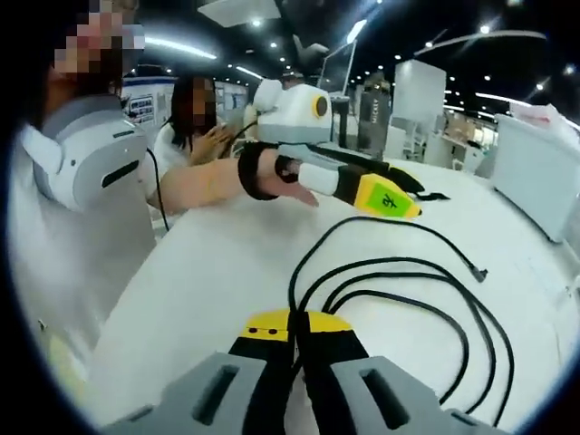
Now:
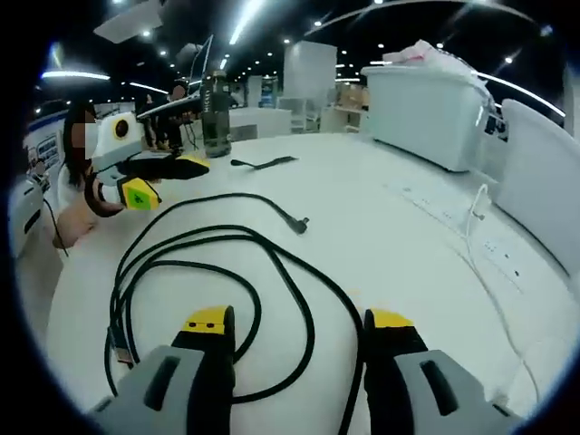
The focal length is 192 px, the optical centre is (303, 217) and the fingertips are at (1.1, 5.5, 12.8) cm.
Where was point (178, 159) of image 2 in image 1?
[392, 167]
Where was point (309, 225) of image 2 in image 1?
[483, 277]
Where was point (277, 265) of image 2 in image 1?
[476, 318]
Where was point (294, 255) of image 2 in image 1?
[488, 310]
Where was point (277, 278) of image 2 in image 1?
[477, 331]
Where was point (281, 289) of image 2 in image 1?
[480, 342]
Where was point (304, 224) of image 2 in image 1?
[483, 275]
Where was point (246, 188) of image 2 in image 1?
[423, 221]
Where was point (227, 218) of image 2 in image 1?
[420, 253]
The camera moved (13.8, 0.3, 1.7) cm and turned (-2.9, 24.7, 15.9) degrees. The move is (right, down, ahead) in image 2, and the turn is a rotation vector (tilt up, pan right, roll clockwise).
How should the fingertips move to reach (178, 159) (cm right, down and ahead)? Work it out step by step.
Match in image 1: (392, 167)
Lens distortion: too large to triangulate
Depth ≈ 18.6 cm
Right of the camera ≈ -14.9 cm
Down from the camera ≈ -7.0 cm
From the fingertips = (right, down, depth) - fingertips = (-14.9, -7.0, 18.6) - (1.1, 5.5, 12.8) = (-16.0, -12.5, 5.8) cm
Would the fingertips close on that exact spot? no
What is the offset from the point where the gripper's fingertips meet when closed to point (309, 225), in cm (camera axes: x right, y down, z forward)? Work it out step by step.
Match in image 1: (483, 277)
Lens distortion: too large to triangulate
Depth ≈ 20.8 cm
Right of the camera = (x - centre x) · depth / focal length = (309 - 303) · 20.8 / 192 = 0.7 cm
Down from the camera = (y - centre y) · depth / focal length = (225 - 217) · 20.8 / 192 = 0.9 cm
From the fingertips = (right, down, depth) - fingertips = (0.7, 0.9, 20.8) - (1.1, 5.5, 12.8) = (-0.4, -4.6, 8.0) cm
Would the fingertips close on that exact spot? no
